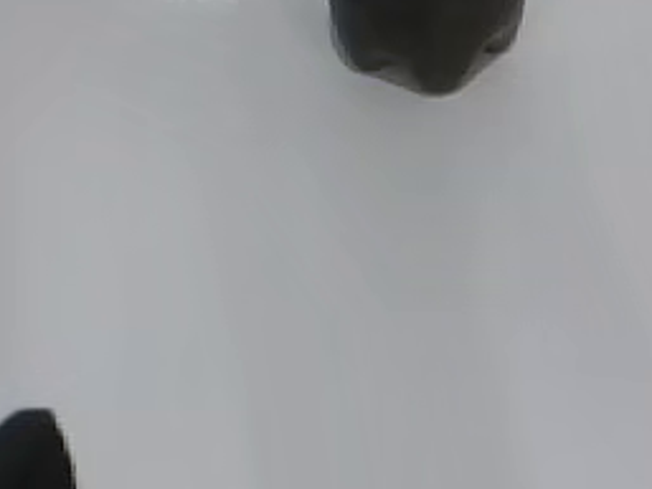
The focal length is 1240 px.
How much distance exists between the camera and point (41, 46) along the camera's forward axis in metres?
0.422

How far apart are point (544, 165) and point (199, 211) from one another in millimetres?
106

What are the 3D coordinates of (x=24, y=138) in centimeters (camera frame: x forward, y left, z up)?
(40.0, 9.5, 3.4)

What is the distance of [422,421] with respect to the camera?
1.086 feet

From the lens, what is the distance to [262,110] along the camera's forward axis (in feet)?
1.313

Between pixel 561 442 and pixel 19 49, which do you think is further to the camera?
pixel 19 49

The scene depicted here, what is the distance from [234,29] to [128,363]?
13.1 centimetres

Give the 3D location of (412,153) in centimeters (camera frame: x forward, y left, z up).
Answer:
(38.6, -2.7, 2.8)

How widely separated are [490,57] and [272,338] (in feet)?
0.403

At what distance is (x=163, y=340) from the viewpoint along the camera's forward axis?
1.156ft

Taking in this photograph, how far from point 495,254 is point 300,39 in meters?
0.108

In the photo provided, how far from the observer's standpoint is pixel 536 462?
32.2 centimetres

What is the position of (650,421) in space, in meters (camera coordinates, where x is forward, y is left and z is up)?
(0.327, -0.086, -0.047)

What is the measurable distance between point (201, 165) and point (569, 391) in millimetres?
134

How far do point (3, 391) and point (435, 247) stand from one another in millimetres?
127

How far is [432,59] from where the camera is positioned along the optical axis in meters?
0.386

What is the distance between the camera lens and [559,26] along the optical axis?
1.352ft

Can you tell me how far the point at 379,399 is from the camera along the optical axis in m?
0.336

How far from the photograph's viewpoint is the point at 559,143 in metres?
0.383
